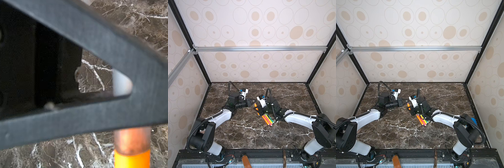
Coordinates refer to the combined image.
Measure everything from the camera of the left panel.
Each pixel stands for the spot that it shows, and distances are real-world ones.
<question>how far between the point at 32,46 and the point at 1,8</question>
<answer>About 0.6 inches apart.</answer>
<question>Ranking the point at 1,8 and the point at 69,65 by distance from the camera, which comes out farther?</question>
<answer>The point at 69,65 lies farther out.</answer>
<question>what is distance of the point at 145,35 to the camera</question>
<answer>13.4 inches from the camera.</answer>
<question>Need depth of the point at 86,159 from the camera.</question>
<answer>It's about 11.3 inches away.</answer>
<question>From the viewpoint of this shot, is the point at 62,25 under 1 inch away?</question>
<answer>No</answer>
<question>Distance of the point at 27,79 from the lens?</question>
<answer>Maybe 3.0 inches.</answer>
